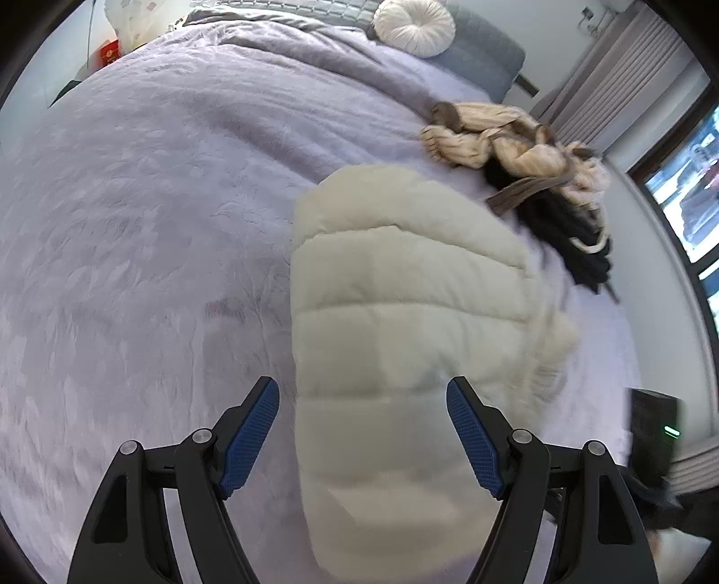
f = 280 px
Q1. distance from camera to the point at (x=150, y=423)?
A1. 5.5 inches

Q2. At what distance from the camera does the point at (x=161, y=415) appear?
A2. 5.8 inches

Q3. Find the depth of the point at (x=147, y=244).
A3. 7.8 inches

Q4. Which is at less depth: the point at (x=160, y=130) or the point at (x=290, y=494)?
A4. the point at (x=290, y=494)

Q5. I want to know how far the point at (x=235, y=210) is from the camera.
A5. 9.9 inches

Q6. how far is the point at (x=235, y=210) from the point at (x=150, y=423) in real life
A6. 8.4 inches

